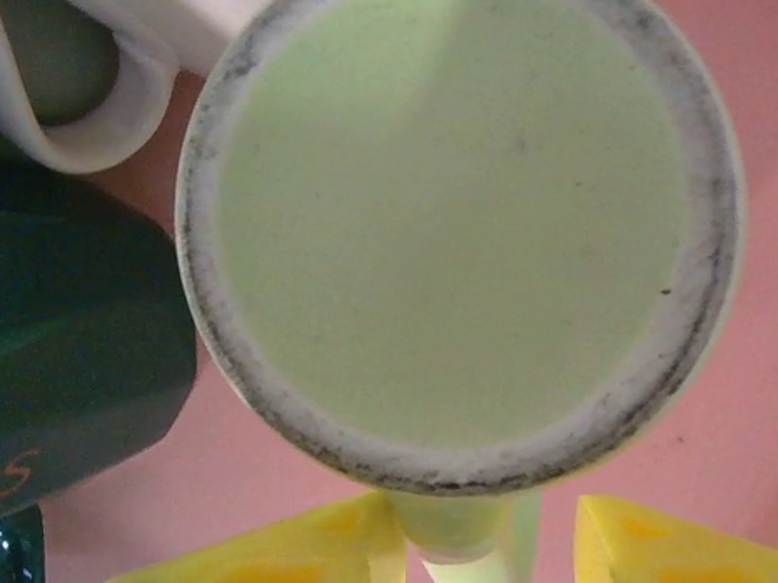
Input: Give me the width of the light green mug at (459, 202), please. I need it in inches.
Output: 2 in
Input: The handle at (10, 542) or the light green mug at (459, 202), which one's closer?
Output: the light green mug
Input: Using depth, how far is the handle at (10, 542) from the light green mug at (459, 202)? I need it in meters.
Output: 0.17 m
